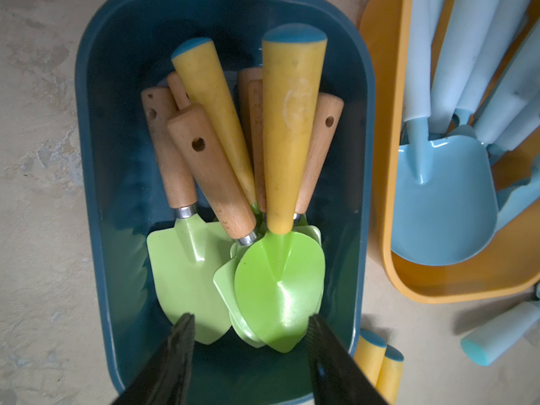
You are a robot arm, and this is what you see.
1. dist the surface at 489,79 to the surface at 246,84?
about 7.3 inches
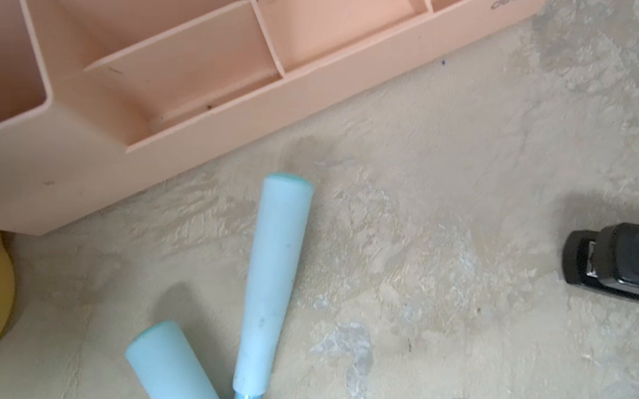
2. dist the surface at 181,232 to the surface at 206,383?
about 3.2 inches
